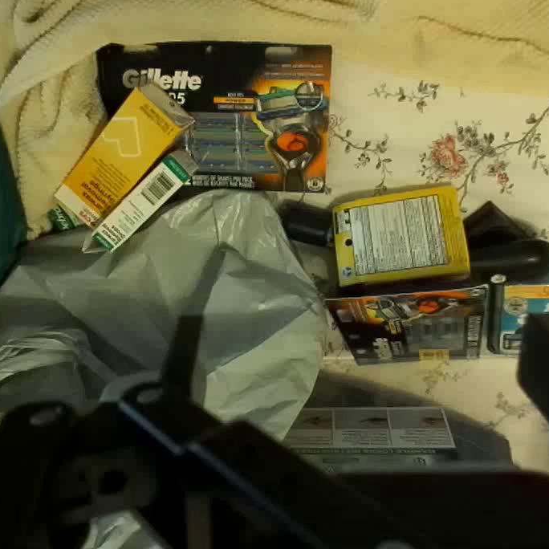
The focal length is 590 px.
If the camera pans steadily, which direction, right or left, keeps the yellow box @ (150, 120) in view the longest?
left
To slide the yellow box @ (150, 120) away from the centre of the photo, which side of it should you push on, left or right?
right
